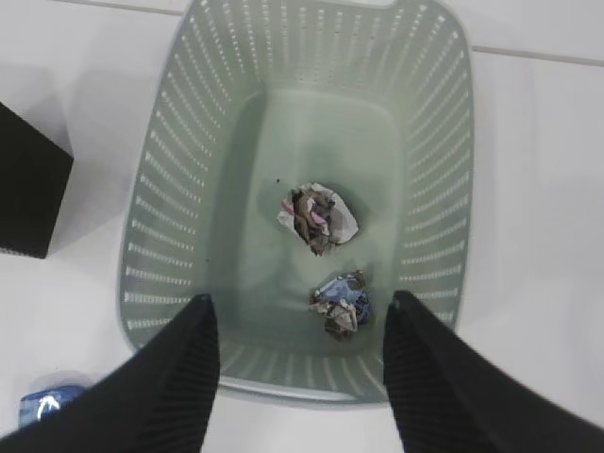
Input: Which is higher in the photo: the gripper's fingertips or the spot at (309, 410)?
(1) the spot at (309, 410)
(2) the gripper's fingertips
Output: 2
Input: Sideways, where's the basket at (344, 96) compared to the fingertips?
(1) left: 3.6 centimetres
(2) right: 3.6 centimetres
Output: 2
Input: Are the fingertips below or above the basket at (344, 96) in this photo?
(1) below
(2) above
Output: 1
